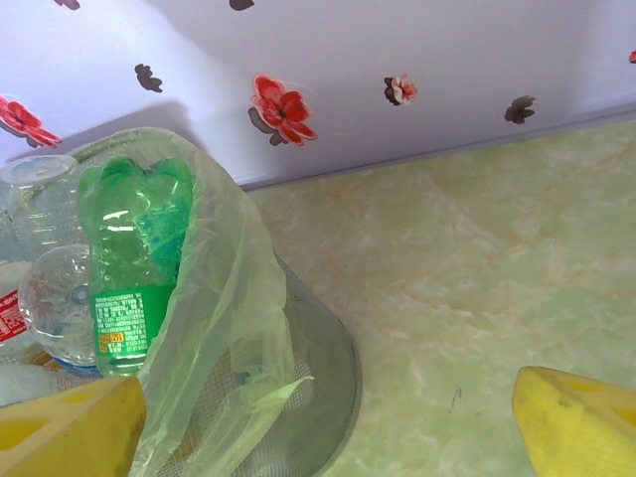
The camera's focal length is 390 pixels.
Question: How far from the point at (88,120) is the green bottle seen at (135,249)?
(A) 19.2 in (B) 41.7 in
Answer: A

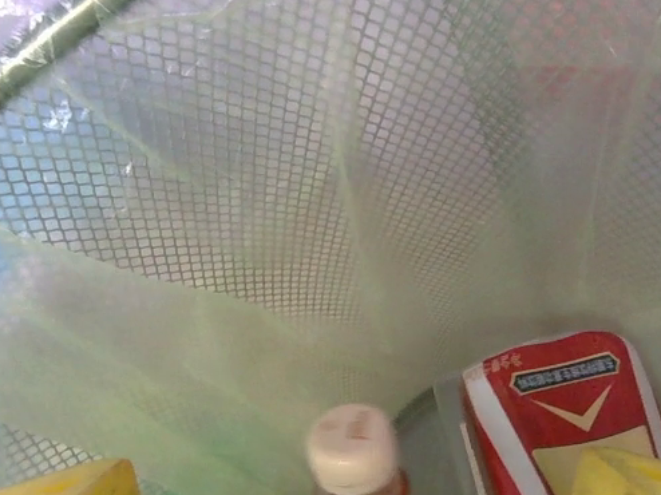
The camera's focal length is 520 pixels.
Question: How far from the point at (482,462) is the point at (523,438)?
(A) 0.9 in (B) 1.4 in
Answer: A

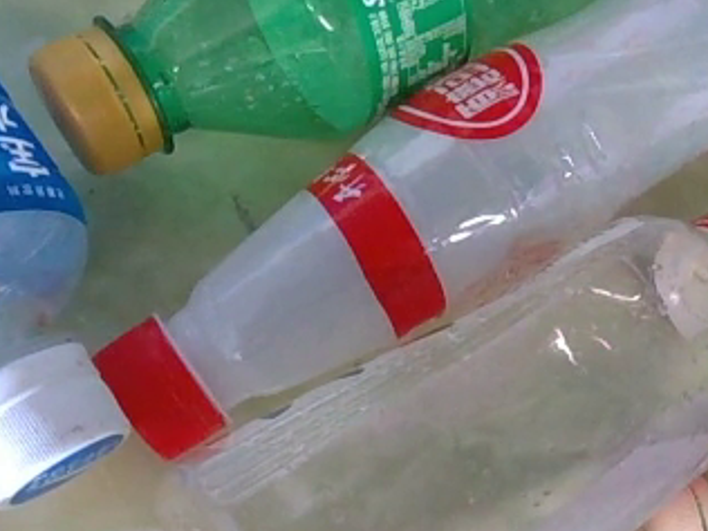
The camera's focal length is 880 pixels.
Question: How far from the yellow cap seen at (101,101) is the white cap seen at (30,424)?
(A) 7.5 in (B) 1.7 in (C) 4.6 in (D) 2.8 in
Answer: D

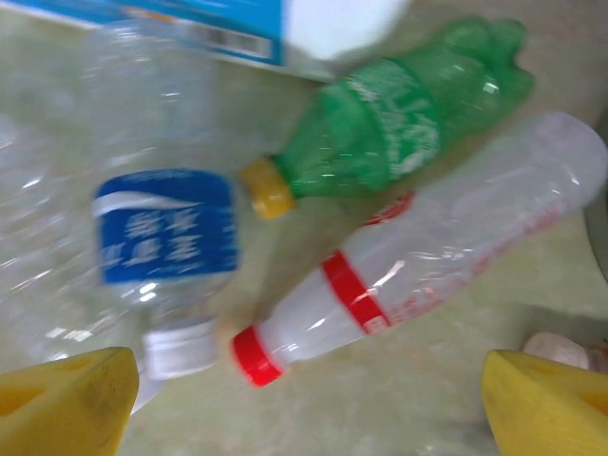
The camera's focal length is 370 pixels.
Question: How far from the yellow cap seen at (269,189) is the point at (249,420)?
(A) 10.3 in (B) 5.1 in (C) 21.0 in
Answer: B

